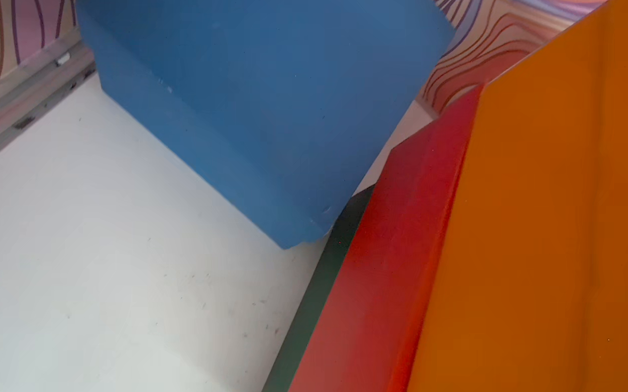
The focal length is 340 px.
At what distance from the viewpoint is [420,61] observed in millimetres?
411

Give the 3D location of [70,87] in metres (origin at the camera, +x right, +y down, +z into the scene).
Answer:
(-0.256, -0.105, 0.377)

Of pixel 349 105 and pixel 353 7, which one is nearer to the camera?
pixel 349 105

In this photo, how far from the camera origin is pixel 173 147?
1.192 ft

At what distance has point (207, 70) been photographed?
29.3 cm

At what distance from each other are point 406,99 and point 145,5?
0.853 ft

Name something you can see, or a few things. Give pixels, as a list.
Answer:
- red shoebox (363,297)

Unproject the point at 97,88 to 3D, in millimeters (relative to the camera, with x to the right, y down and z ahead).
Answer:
(-221, -101, 365)

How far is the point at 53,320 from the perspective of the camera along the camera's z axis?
0.293m

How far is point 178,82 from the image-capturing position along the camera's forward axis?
280mm

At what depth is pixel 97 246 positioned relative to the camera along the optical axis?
0.323 meters

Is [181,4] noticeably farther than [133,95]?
No

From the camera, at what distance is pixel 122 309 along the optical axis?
0.316m

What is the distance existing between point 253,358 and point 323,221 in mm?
168

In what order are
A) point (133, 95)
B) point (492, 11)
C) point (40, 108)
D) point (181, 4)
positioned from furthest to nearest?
point (492, 11)
point (40, 108)
point (133, 95)
point (181, 4)

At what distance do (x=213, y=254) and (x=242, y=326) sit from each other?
7.9 cm

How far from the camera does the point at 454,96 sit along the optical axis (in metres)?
0.571

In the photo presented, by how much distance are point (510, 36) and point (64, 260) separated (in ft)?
1.917
